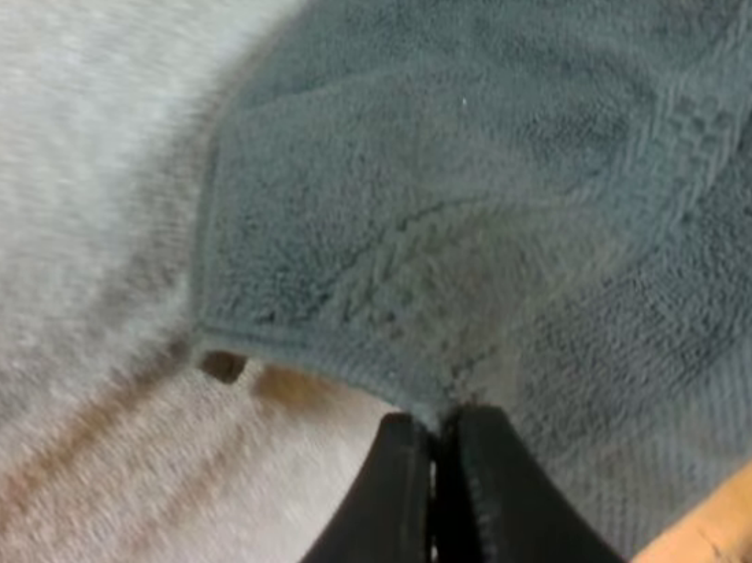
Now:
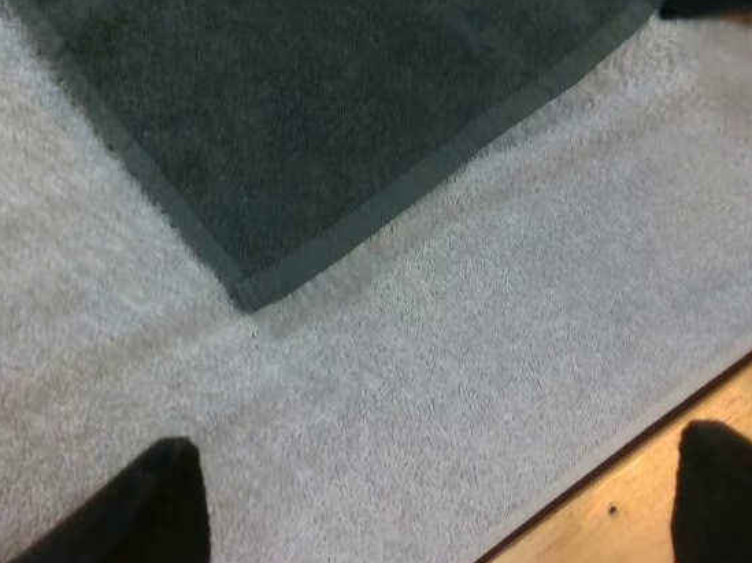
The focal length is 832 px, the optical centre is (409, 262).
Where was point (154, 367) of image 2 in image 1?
[111, 458]
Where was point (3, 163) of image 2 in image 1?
out of view
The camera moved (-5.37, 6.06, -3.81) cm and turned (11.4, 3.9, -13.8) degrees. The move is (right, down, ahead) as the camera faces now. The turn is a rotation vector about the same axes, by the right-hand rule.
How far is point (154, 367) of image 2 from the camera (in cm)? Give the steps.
In image 1: (111, 458)
Lens distortion: small
With the camera's turn undone = (111, 458) rotated by (-11.4, -3.9, 13.8) degrees = (-38, 557)
Disparity in x = -38 - 154 = -192 px
Pixels from centre = -38 - 409 = -447 px
Depth = (focal length * move right - pixels from centre * move ahead) / disparity = (832 * (-5.37) - (-447) * (-3.81)) / (-192) = (-4467.84 - 1703.07) / (-192) = -6170.91 / (-192) = 32.1 cm
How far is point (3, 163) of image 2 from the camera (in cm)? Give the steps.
In image 1: out of view, so can't triangulate
Depth: about 31.9 cm
